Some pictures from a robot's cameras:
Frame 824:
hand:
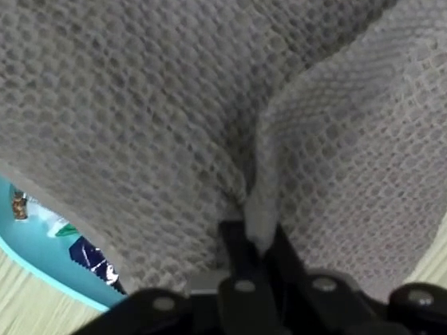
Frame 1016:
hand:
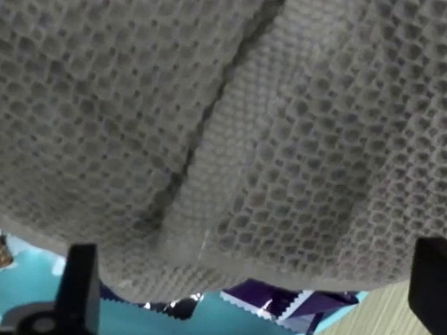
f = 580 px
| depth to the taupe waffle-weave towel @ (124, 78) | 14.5 cm |
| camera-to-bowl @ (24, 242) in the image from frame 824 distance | 30.2 cm |
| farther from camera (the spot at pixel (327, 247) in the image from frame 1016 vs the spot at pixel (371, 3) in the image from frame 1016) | The spot at pixel (327, 247) in the image from frame 1016 |
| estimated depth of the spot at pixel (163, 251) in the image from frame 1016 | 17.4 cm |
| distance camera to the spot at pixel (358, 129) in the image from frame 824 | 16.7 cm |
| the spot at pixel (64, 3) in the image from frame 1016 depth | 13.2 cm |
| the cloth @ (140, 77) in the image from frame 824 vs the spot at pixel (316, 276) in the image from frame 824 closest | The spot at pixel (316, 276) in the image from frame 824 |
